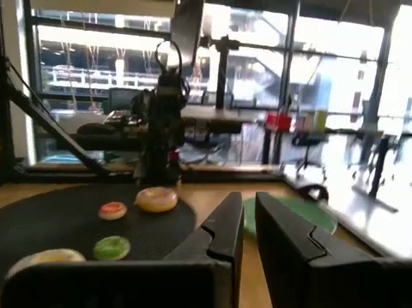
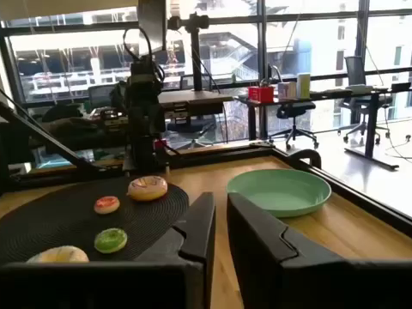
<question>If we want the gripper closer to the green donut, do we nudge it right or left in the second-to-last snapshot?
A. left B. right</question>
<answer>A.</answer>
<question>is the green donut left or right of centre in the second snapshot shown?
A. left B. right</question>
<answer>A.</answer>
